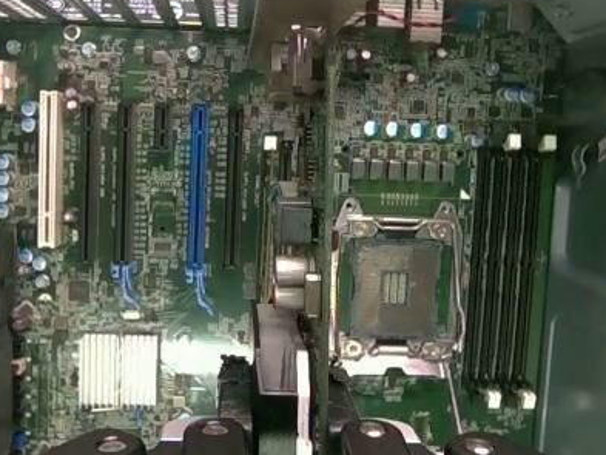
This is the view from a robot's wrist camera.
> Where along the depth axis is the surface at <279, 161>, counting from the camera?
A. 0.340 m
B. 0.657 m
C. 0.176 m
A.
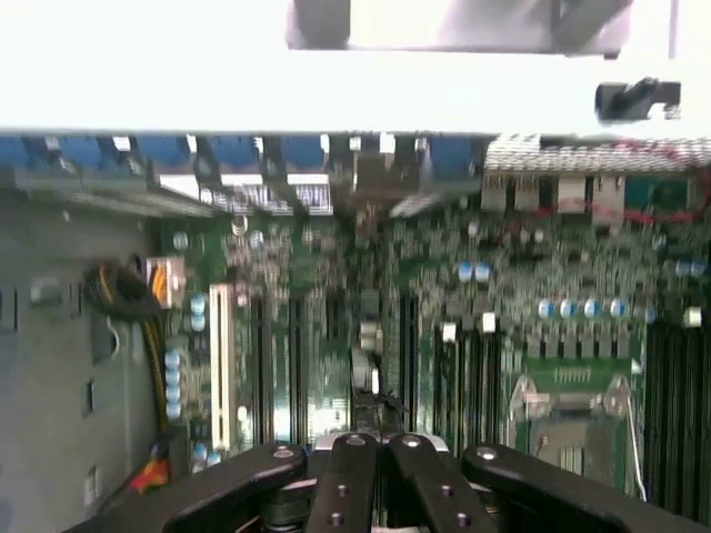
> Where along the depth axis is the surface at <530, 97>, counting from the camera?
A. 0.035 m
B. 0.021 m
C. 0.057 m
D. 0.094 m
D.
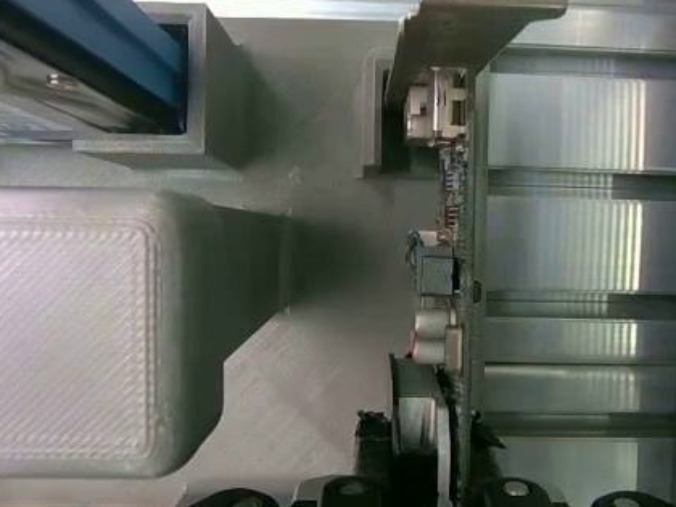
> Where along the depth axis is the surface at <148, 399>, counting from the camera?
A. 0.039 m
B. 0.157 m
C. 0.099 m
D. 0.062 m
D.
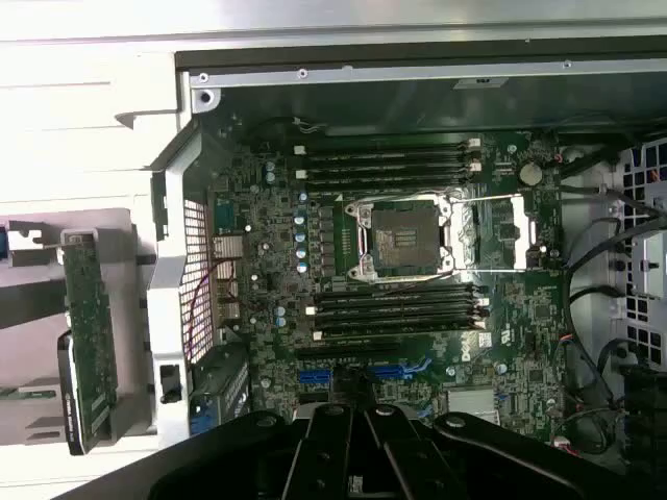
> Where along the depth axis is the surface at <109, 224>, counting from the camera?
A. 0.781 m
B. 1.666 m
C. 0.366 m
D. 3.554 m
C.
